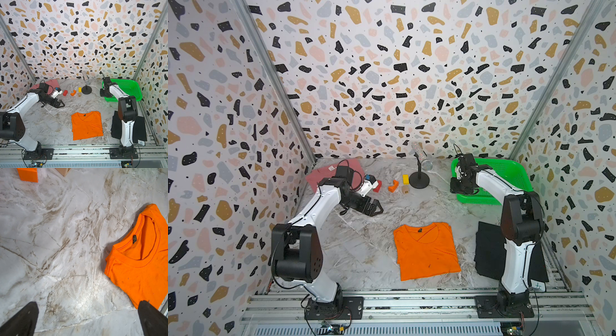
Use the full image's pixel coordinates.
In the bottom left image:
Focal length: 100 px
(1) my fingertips and the orange t-shirt at 145,261, less than 20cm apart? Answer yes or no.
Solution: No.
